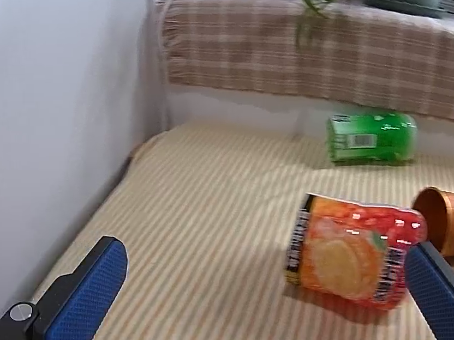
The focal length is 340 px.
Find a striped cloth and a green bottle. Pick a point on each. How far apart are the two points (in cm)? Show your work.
Striped cloth: at (371, 57), depth ≈ 43.1 cm
Green bottle: at (386, 135), depth ≈ 42.3 cm
Gap across the image ≈ 10.8 cm
Depth gap = 43.1 - 42.3 = 0.8 cm
Distance = √(gap across the image² + depth gap²) = √(10.8² + 0.8²) = 10.8 cm
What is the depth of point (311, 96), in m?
0.486
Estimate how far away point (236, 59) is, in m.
0.481
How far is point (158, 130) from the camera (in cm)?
55.6
